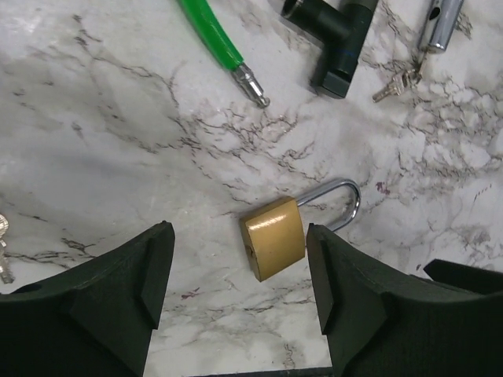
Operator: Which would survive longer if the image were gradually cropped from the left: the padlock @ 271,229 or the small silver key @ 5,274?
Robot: the padlock
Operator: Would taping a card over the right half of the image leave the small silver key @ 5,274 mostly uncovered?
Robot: yes
